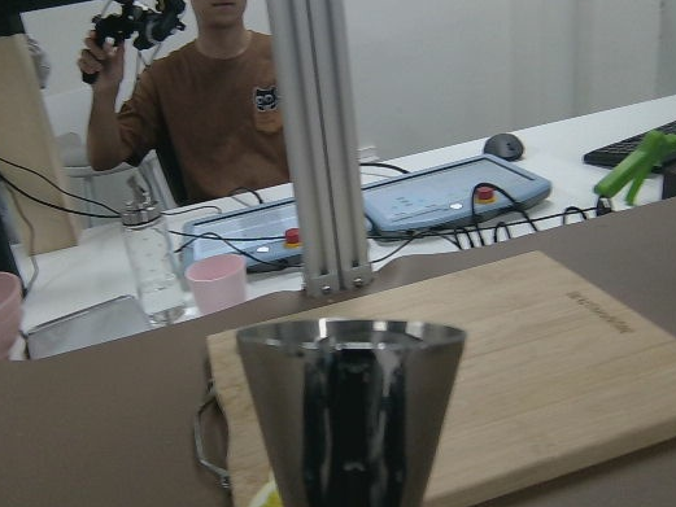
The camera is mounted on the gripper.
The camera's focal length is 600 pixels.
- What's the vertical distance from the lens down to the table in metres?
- The camera is at 0.298 meters.
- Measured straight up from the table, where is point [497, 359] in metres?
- It's 0.018 meters up.
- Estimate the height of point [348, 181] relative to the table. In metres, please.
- Its height is 0.115 meters.
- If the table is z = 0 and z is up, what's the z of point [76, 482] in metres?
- It's 0.000 meters up.
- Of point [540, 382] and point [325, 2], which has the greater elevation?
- Point [325, 2] is higher.
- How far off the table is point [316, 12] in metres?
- Its height is 0.266 meters.
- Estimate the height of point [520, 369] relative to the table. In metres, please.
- It's 0.017 meters up.
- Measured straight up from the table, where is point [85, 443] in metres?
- Its height is 0.000 meters.
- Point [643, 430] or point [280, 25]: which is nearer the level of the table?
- It's point [643, 430].
